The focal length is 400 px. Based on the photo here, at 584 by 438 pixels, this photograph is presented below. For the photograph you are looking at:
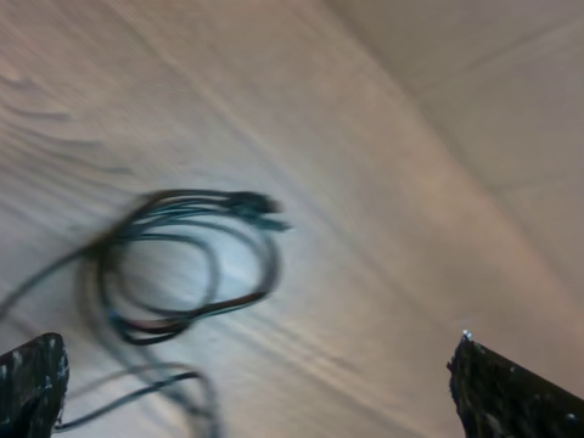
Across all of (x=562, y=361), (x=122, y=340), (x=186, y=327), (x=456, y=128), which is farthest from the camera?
(x=562, y=361)

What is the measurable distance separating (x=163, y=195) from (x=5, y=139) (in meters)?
0.12

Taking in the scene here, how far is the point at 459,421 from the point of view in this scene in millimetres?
420

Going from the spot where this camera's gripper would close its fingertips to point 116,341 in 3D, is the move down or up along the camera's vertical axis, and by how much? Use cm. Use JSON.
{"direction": "down", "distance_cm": 5.9}

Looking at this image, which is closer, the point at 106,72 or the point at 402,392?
the point at 106,72

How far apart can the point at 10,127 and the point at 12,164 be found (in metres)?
0.03

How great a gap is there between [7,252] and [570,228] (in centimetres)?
53.2

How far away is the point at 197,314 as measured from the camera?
31.8 centimetres

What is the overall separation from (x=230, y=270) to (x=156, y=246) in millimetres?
64

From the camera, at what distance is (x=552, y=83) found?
0.33m

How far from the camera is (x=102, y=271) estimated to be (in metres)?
0.29

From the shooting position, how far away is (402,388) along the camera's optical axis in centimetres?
39.4

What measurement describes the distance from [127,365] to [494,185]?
41.6 cm

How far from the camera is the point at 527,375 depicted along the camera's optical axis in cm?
7.8

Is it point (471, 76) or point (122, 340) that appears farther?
point (471, 76)

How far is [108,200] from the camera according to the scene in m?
0.30

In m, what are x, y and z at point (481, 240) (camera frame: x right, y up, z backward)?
(0.208, -0.023, -0.449)

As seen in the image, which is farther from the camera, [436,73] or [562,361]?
[562,361]

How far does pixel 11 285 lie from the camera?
0.27 metres

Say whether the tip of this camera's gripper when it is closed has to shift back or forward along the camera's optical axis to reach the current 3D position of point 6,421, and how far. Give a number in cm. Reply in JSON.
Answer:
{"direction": "back", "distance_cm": 2.1}

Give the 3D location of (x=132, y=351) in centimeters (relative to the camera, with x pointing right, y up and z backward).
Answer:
(-12.3, -10.2, -29.6)

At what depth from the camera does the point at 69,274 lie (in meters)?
0.28

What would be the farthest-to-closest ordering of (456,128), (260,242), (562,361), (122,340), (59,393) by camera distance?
1. (562,361)
2. (456,128)
3. (260,242)
4. (122,340)
5. (59,393)

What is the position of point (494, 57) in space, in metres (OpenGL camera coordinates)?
(0.170, 0.136, -0.343)

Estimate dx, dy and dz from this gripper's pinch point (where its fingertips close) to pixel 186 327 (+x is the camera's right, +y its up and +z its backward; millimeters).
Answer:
(-78, -54, -219)

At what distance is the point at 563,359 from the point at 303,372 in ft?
1.13

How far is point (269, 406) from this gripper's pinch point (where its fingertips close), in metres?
0.28
